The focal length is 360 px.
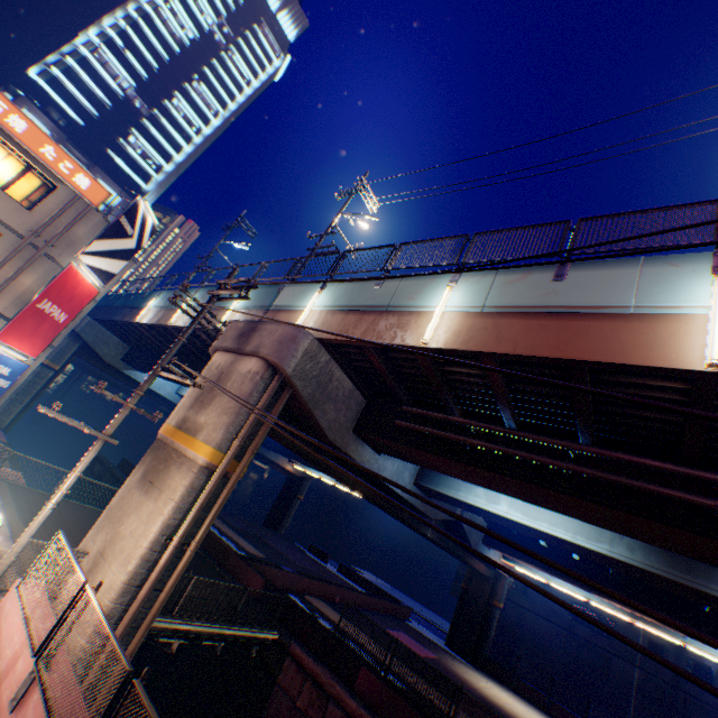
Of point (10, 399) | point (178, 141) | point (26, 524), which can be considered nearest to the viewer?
point (26, 524)

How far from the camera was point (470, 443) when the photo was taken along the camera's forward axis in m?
10.0

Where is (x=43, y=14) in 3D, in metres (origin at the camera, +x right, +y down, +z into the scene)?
(-30.29, -33.09, 34.44)

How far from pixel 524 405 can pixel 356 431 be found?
595 centimetres

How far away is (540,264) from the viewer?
4227mm

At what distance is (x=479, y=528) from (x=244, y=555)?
66.8 ft

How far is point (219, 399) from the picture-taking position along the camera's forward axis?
1055cm

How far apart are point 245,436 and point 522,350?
7337mm

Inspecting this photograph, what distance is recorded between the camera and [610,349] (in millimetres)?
6379

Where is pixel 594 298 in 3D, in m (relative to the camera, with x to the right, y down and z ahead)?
(4.64, -1.18, 7.08)

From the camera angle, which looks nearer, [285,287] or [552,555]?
[285,287]

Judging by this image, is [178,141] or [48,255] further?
[178,141]

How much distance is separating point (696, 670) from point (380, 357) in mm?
43696

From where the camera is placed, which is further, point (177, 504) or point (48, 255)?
point (48, 255)

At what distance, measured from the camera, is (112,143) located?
39.5 meters

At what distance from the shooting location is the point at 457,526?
2167cm

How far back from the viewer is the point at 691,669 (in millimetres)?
31047

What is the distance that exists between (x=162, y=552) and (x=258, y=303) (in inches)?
361

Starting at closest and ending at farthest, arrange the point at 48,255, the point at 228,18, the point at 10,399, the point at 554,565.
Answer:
the point at 554,565 → the point at 48,255 → the point at 10,399 → the point at 228,18

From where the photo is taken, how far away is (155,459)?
10555 mm

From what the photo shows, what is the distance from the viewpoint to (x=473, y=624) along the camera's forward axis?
96.1 feet

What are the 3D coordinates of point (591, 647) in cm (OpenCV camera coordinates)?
(2158, 2678, 3328)

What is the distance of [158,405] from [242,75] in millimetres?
46878
